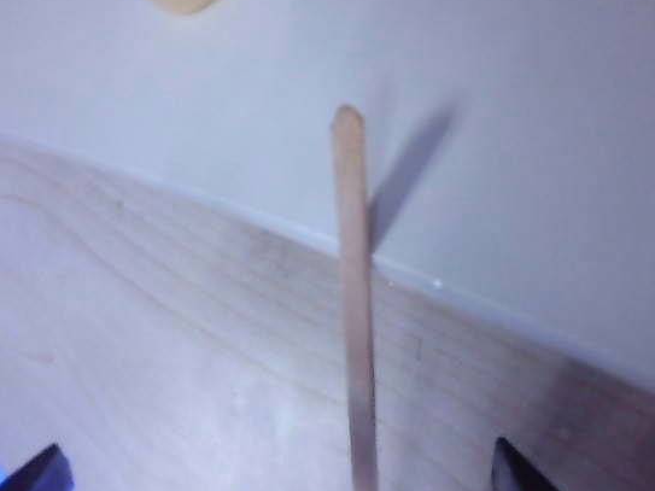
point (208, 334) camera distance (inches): 8.0
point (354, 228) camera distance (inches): 4.1
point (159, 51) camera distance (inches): 6.2
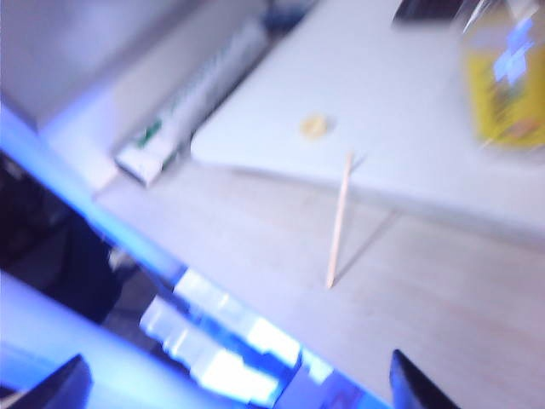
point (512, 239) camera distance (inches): 12.8
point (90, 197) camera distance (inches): 29.2
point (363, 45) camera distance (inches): 21.7
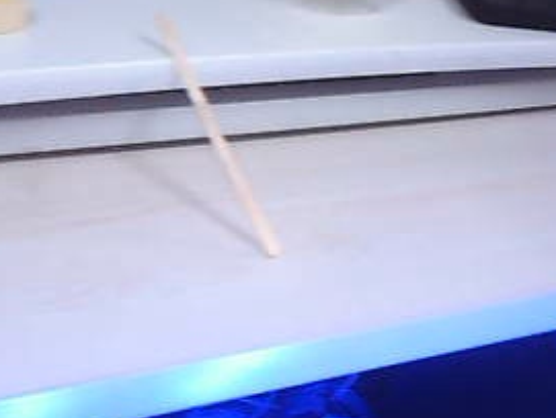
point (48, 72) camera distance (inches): 17.4
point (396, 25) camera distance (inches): 22.4
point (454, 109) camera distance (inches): 23.3
